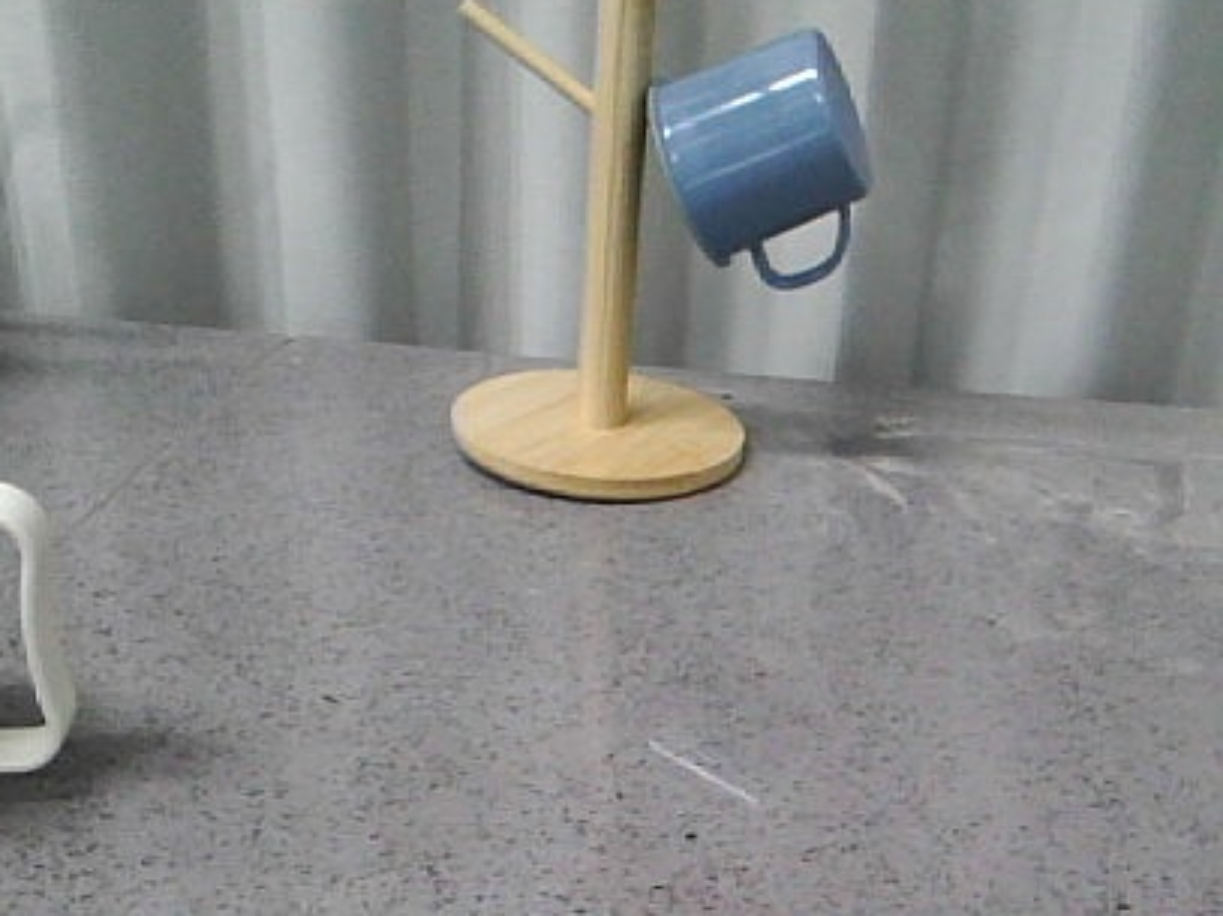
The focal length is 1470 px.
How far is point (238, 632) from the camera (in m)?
0.466
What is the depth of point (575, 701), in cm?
44.3
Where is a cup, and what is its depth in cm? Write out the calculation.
Position in the image: (761, 136)
Edges: (680, 204), (860, 136)
Apparent size = √((860 - 680)² + (204 - 136)²) = 192 px
Actual size ≈ 7.3 cm
Depth = focal length · actual size / apparent size = 1470 · 7.3 / 192 = 55.9 cm
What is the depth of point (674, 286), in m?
0.757
